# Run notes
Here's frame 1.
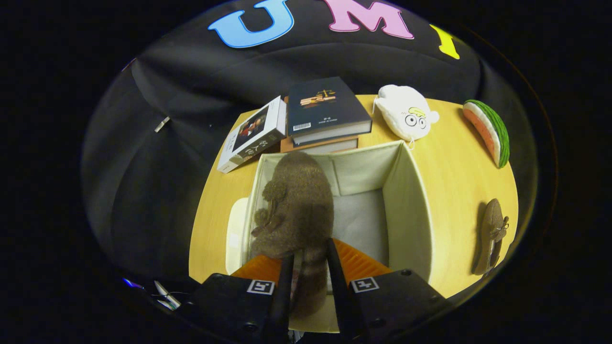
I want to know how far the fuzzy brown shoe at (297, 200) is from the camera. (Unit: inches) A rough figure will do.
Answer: 5 inches
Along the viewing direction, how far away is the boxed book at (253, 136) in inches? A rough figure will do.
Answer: 14 inches
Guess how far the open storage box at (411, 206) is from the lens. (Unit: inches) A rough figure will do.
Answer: 6 inches
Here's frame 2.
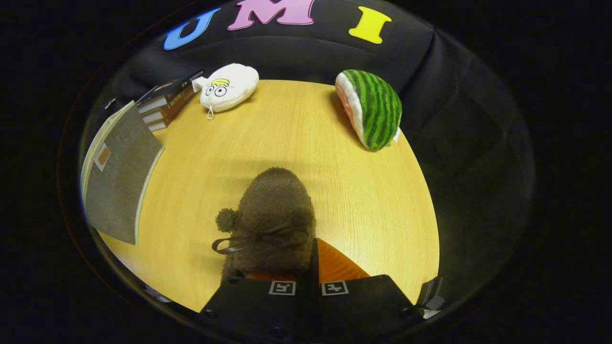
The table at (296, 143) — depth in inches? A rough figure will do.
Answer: 12 inches
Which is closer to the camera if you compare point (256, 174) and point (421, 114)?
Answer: point (256, 174)
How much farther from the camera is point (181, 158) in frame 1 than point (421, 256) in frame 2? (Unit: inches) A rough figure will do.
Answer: 18 inches
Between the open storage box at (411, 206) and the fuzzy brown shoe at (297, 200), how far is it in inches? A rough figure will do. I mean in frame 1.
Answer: 5 inches
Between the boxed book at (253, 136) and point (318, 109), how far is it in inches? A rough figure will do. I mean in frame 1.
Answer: 7 inches
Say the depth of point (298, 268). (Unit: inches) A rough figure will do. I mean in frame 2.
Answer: 4 inches
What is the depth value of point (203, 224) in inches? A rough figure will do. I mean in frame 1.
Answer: 15 inches
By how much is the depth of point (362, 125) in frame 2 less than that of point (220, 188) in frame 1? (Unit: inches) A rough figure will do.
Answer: 6 inches
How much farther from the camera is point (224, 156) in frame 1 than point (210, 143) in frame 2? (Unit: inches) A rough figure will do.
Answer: 6 inches
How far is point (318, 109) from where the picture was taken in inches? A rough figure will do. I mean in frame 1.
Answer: 12 inches
